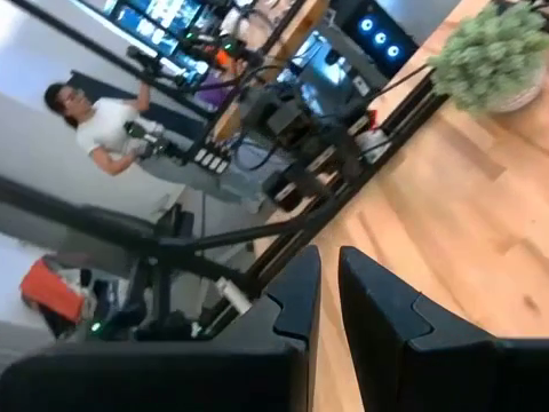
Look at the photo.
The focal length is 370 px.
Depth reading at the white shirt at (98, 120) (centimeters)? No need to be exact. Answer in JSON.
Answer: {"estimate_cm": 261}
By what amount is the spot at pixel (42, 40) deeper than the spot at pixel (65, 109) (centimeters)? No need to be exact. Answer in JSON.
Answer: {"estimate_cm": 75}
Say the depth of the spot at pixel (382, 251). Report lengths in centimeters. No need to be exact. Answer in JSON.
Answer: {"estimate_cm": 62}
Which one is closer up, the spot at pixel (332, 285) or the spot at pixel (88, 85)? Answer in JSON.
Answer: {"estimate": "spot at pixel (332, 285)"}
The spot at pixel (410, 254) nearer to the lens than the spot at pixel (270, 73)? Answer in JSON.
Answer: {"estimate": true}
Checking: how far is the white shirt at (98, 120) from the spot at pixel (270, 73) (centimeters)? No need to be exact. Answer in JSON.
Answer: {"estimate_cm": 150}
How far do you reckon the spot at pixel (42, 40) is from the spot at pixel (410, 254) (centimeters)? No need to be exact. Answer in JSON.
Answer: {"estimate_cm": 378}
